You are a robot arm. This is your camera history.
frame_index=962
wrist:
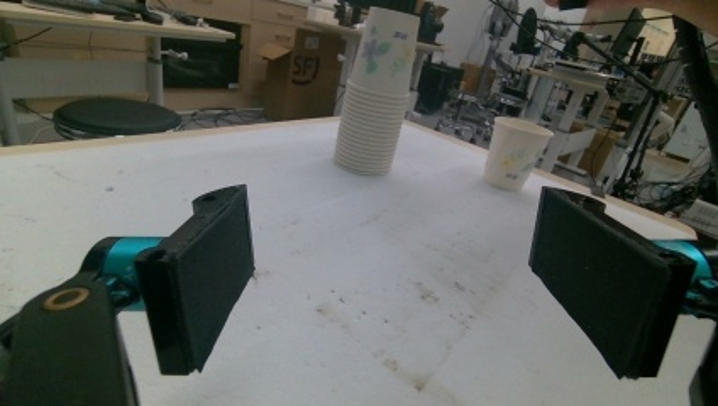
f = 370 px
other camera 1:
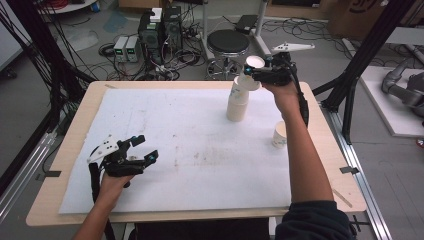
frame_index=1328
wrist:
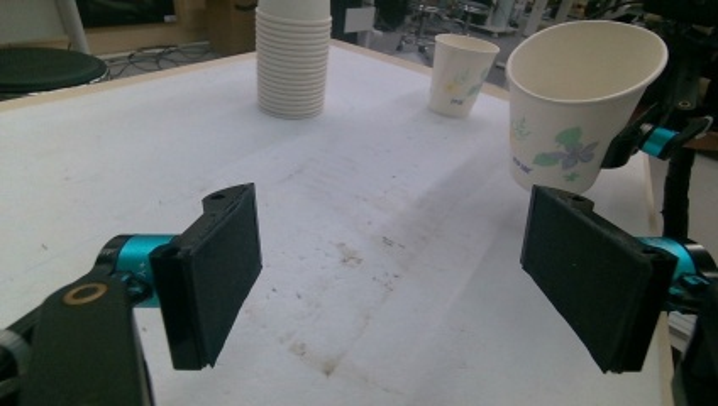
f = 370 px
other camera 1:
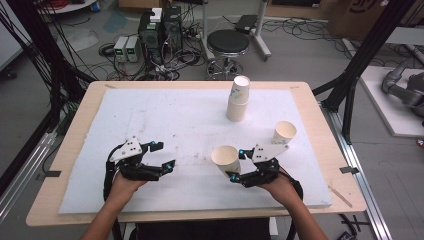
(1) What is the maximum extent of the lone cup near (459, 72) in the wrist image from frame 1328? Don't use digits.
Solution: Ten centimetres.
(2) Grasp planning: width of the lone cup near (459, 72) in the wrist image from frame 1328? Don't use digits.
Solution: Six centimetres.
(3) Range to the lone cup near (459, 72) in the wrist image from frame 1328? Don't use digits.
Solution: Forty-one centimetres.
